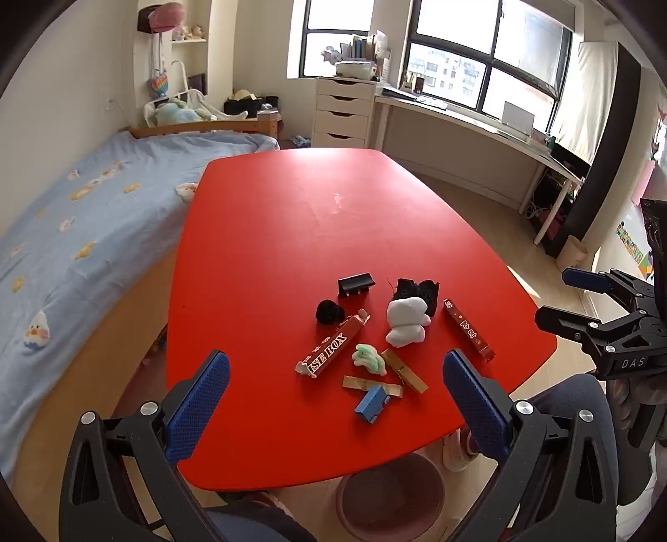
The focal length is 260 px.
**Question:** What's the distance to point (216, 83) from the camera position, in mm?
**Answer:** 1385

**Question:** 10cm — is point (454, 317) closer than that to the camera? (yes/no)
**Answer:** No.

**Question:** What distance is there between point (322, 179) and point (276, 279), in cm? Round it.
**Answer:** 31

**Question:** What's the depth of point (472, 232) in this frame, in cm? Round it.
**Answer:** 45

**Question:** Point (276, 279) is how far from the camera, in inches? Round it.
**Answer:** 12

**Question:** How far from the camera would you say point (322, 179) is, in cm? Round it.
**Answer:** 53

